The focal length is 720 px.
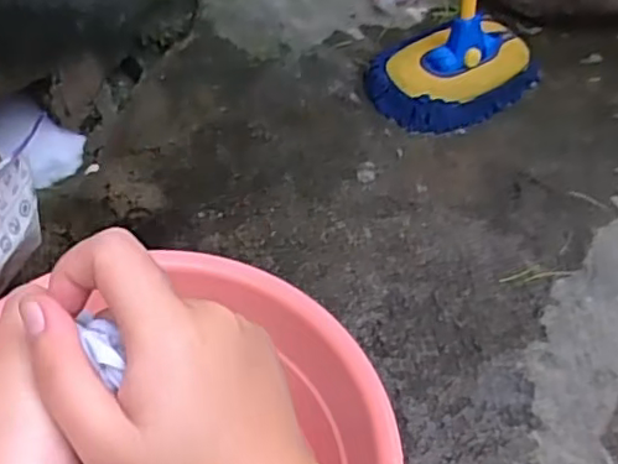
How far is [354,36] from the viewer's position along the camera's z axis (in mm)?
1187

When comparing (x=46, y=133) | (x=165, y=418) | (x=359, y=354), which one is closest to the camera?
(x=165, y=418)

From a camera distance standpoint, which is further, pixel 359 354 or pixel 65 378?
pixel 359 354

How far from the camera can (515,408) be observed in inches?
32.73

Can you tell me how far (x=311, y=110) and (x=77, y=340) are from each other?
88.7 cm

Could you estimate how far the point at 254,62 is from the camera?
112.7 cm

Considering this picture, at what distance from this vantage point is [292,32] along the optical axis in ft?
3.836

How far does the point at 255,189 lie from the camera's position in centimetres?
99.9

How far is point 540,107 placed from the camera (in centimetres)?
112.9

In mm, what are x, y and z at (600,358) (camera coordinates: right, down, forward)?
(344, 151, 877)

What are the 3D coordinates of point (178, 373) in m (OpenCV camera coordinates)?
(-0.042, 0.046, 0.228)

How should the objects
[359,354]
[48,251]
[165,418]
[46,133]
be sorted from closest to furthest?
1. [165,418]
2. [359,354]
3. [48,251]
4. [46,133]

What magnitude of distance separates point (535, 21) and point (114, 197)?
2.482 feet

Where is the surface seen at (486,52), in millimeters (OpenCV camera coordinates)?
(258, -262, 1109)

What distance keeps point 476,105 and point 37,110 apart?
694mm

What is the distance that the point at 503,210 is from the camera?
1.017 m

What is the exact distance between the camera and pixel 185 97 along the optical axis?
1.103 metres

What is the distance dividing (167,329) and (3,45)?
92.7 centimetres

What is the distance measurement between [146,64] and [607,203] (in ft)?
2.357

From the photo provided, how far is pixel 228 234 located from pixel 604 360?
48.9cm

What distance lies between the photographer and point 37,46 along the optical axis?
3.476ft

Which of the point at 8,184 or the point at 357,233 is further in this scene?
the point at 357,233
